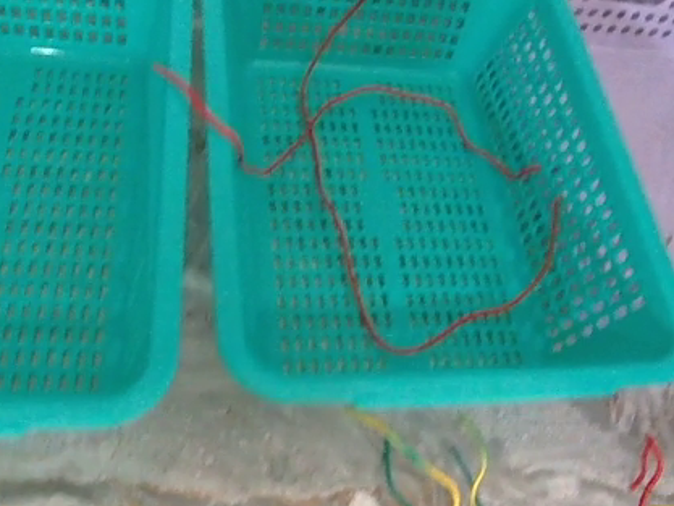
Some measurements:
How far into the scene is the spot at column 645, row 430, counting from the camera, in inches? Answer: Looks like 17.2 inches.
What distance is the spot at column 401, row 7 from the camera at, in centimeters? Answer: 51.8 centimeters or so.
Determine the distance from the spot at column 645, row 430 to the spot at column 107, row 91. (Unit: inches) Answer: About 18.1 inches, straight-line.
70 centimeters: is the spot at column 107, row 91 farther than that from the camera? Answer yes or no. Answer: No.
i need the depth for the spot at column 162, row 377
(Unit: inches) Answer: It's 10.9 inches away.
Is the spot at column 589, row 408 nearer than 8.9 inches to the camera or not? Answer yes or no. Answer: No.
